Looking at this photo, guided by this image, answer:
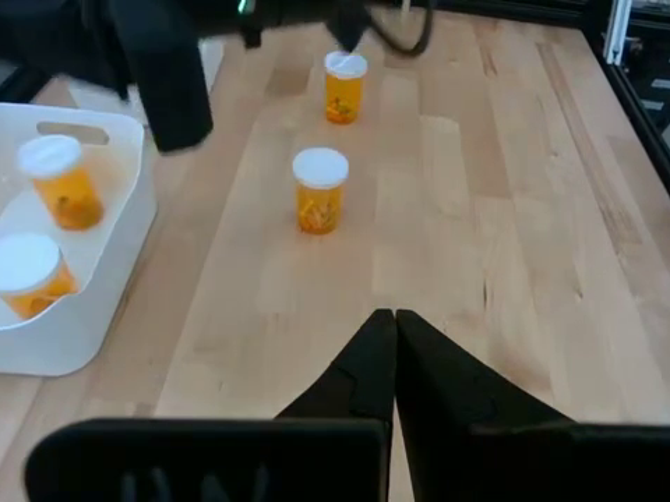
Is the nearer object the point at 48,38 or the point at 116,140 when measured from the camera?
the point at 48,38

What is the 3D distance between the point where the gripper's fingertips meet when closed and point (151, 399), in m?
0.253

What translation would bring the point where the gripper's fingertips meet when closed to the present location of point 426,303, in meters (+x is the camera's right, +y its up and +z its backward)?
(0.062, -0.023, -0.265)

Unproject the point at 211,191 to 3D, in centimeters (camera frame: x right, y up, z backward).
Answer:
(-11.7, 5.6, -43.5)

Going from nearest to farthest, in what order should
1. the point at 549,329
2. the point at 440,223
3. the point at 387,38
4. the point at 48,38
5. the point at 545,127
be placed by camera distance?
1. the point at 48,38
2. the point at 549,329
3. the point at 440,223
4. the point at 545,127
5. the point at 387,38

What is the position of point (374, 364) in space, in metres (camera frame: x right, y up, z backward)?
(0.007, -0.019, -0.075)

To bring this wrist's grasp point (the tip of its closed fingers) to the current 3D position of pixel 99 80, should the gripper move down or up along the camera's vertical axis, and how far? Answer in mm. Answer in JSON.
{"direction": "up", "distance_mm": 104}

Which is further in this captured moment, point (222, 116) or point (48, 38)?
point (222, 116)

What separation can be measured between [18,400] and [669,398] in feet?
1.528

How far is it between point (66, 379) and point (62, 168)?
0.522 feet

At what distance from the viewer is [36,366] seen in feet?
0.963

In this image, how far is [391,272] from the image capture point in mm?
391

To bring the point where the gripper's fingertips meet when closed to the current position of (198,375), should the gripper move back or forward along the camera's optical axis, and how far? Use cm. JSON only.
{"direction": "forward", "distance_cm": 21.0}

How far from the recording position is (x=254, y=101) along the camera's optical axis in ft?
1.755

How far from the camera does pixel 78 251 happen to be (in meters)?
0.374

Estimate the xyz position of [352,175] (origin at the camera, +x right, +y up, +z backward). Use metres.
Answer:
(0.018, 0.078, -0.467)

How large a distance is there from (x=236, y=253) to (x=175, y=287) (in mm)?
58

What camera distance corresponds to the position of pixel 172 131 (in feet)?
0.660

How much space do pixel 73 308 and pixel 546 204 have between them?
430 millimetres

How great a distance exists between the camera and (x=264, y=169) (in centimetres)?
46.2

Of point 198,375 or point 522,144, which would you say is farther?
point 522,144

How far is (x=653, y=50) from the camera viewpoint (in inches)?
29.35

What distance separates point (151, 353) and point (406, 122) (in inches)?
14.80

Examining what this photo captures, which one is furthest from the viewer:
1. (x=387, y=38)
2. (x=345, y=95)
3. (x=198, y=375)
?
(x=387, y=38)

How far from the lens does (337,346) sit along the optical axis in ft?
1.122

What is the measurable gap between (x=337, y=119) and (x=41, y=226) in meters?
0.309

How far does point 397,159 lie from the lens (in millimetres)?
489
